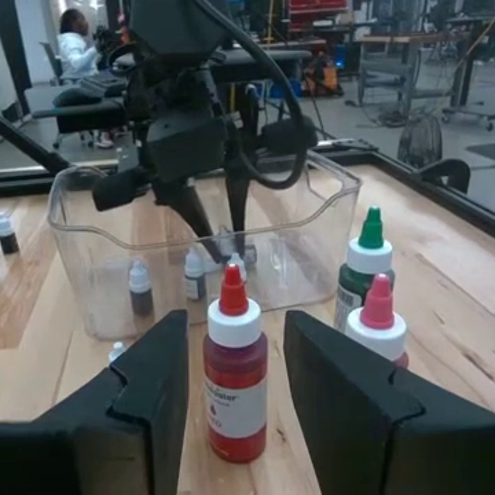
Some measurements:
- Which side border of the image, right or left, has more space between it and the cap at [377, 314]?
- left
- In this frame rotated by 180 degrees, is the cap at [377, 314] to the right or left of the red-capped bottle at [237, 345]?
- left
